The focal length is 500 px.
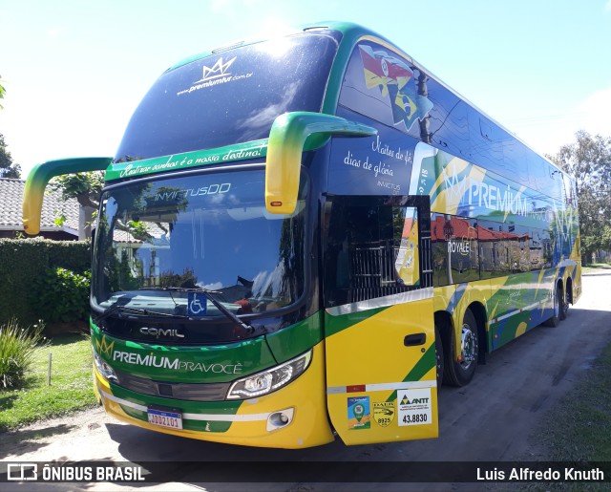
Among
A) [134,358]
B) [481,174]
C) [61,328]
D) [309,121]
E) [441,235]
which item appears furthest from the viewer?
[61,328]

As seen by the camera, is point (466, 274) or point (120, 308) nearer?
point (120, 308)

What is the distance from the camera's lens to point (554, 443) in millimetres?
5152

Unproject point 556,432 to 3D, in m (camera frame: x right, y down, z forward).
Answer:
(2.76, 2.05, 5.46)

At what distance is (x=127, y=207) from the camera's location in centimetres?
492

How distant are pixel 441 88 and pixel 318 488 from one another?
5.16m

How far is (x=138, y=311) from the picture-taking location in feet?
14.5

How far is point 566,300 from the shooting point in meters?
13.5

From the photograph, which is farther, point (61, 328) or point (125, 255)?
point (61, 328)

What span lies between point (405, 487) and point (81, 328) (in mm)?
9825

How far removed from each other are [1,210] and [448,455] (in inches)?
735

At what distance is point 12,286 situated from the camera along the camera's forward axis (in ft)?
35.6

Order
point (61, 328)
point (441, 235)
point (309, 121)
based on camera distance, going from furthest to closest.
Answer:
point (61, 328) > point (441, 235) > point (309, 121)

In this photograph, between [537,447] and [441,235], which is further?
[441,235]

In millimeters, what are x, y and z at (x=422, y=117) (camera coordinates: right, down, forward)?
(1402, -1545, 5938)

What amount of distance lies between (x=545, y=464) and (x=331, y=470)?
6.62 feet

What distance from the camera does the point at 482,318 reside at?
25.2 feet

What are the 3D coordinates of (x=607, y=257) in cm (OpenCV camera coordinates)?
(4876, 185, 7994)

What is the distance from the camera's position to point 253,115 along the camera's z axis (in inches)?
177

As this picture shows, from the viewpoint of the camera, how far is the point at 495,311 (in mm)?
8062

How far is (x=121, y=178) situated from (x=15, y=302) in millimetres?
7630

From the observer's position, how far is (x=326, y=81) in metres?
4.41

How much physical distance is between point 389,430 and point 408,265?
1540 millimetres
